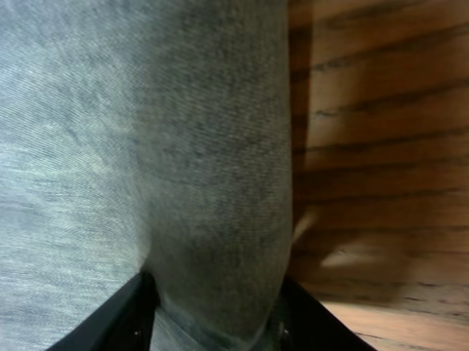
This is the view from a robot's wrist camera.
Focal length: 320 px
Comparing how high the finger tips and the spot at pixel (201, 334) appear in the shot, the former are higher.
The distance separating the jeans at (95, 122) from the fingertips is 2.4 in.
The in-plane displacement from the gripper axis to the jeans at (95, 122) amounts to 1.4 in left and 1.8 in up.
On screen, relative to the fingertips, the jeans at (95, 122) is higher.
